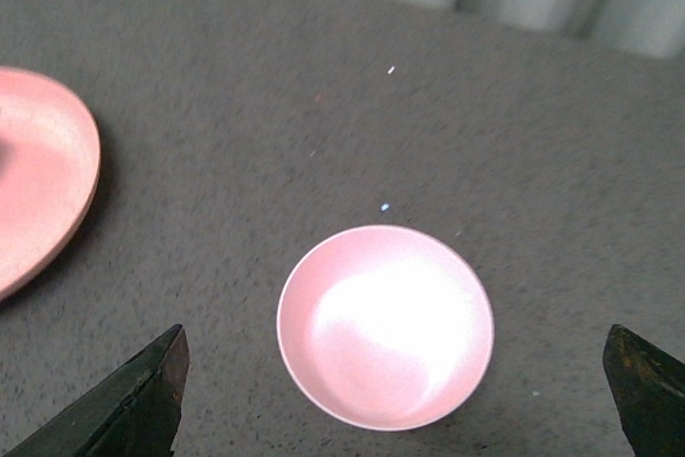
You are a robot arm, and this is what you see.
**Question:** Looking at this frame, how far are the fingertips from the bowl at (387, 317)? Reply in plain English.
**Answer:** Close to 9.2 in.

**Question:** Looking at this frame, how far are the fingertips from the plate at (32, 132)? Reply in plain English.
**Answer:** It measures 16.2 in.

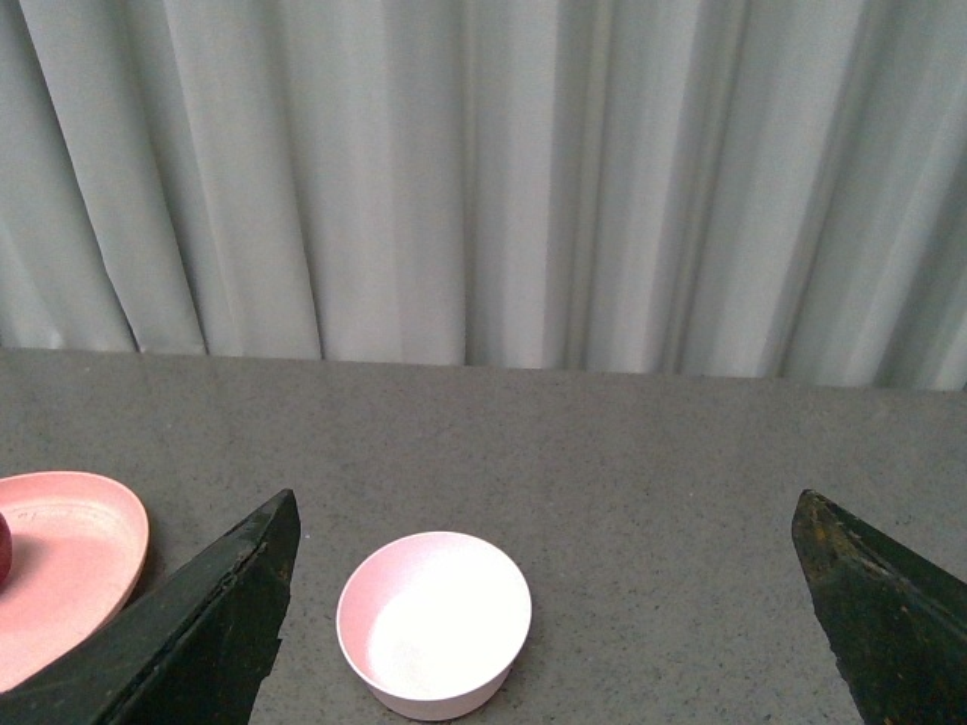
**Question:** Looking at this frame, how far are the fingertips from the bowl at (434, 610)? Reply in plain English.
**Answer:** Close to 14.1 in.

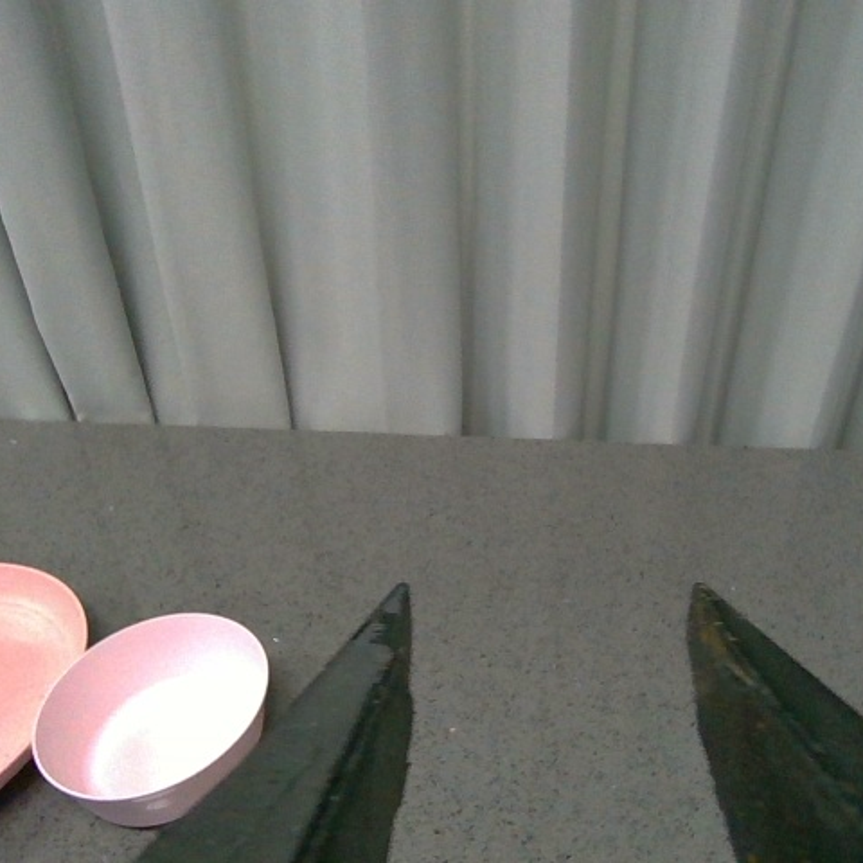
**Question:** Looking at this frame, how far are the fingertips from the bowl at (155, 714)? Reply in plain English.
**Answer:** Close to 16.0 in.

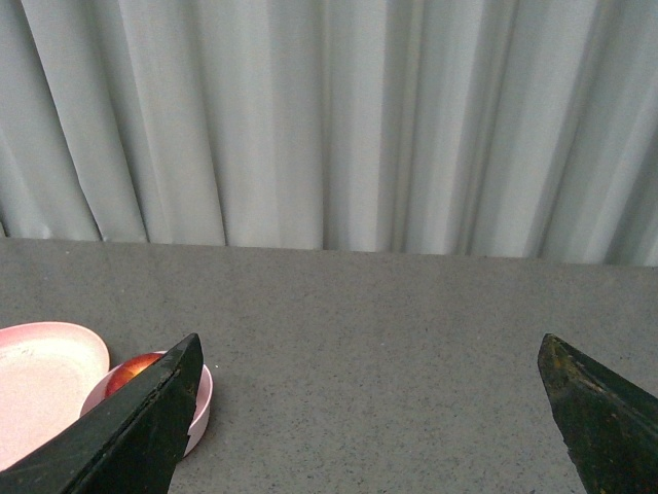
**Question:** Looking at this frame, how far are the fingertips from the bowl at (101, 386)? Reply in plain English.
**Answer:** Close to 15.6 in.

